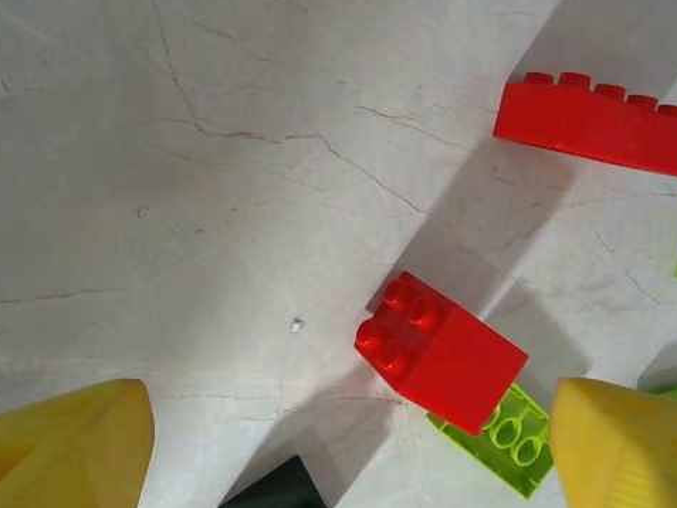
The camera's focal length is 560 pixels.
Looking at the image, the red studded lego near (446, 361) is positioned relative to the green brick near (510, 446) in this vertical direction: up.
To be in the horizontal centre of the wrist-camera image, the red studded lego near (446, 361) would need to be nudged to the left.
